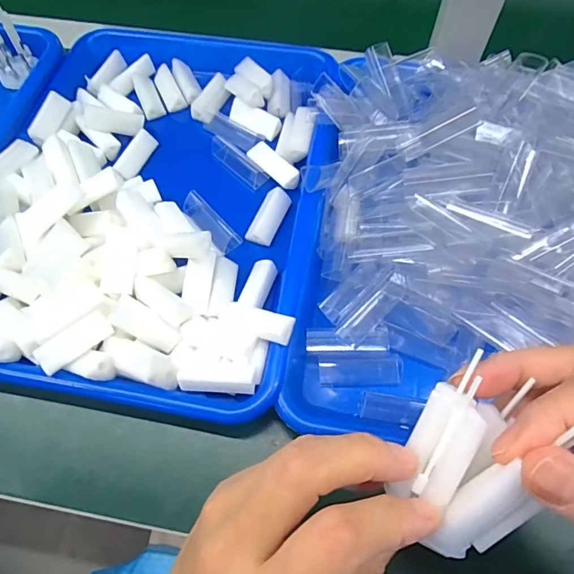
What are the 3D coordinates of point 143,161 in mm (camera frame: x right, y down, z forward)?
(-121, -106, 373)

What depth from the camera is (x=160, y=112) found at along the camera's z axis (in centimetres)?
39.7

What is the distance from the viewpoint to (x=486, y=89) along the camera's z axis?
0.34m

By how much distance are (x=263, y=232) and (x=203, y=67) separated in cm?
19.4

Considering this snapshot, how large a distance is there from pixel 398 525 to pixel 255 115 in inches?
13.00

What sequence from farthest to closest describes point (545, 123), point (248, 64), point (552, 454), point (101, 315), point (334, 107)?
point (248, 64)
point (334, 107)
point (545, 123)
point (101, 315)
point (552, 454)

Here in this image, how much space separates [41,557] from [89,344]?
1.02m

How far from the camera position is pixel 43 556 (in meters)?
1.00

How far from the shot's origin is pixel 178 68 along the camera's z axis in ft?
1.33

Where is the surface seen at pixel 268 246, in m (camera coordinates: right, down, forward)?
(-0.014, -0.031, 0.337)

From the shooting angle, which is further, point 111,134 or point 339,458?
point 111,134

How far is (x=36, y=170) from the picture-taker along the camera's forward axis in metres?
0.34

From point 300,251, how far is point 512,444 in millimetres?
190

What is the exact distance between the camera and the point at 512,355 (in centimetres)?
18.9

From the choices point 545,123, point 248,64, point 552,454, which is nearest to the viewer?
point 552,454

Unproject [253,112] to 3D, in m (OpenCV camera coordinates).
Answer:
(-0.028, -0.150, 0.380)

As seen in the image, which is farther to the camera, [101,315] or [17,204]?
[17,204]

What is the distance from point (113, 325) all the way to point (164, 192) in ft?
0.44

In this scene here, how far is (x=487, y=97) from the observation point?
0.34 m

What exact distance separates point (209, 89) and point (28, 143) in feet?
0.51

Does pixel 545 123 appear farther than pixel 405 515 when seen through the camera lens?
Yes

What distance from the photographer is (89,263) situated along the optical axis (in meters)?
0.29

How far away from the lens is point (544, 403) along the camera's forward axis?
0.16 m
